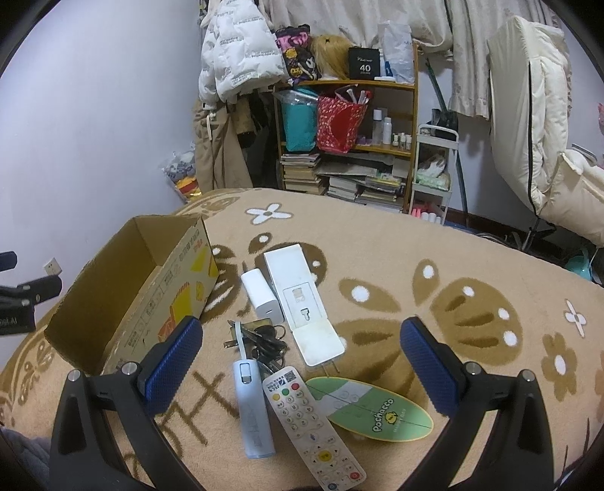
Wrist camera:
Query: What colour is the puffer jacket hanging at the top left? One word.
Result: White
Query: Less than 300 millimeters between the lens and the white remote control near column 313, row 419? Answer yes or no.
Result: yes
Query: Who's closer to the camera, the point at column 382, row 169 or the point at column 272, row 353?
Result: the point at column 272, row 353
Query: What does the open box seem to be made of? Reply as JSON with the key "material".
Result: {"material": "cardboard"}
Query: How far does the point at column 370, row 111 lie from the point of view of this shot (mm)?
Result: 921 millimeters
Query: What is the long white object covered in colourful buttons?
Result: A remote control
